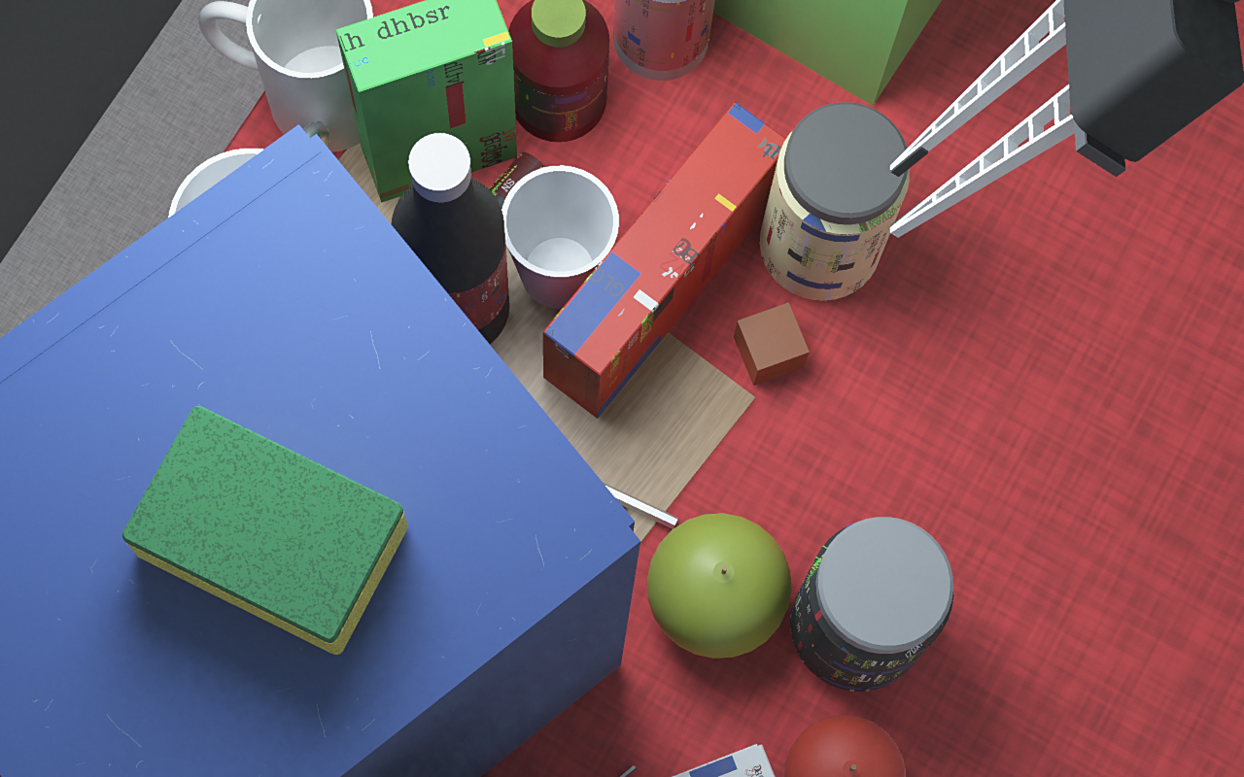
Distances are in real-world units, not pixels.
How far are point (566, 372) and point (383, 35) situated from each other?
0.215m

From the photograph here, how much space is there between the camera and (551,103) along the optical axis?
1.358 metres

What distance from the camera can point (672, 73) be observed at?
141.9cm

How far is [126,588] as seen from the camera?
3.280 ft

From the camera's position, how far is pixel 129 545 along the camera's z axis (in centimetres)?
97.6

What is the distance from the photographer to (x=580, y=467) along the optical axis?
3.344ft

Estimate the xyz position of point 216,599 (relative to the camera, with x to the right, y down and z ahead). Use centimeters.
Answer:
(-17.1, 8.9, 99.9)

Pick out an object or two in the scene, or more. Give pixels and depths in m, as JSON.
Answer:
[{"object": "sponge", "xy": [266, 529], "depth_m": 0.971}, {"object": "box", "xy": [662, 261], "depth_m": 1.297}]

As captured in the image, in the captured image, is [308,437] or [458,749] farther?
[458,749]

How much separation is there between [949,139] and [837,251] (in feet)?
0.532

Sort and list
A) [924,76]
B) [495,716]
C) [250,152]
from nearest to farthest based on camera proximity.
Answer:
[495,716] → [250,152] → [924,76]

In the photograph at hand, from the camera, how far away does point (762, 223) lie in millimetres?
1388

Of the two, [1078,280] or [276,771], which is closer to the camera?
[276,771]

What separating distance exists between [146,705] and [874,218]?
49.1 centimetres

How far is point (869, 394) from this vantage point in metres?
1.377

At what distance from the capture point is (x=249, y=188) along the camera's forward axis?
1050 millimetres

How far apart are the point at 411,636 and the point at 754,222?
47.5 centimetres

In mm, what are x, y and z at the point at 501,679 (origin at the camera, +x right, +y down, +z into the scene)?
(-54, 131, 1065)
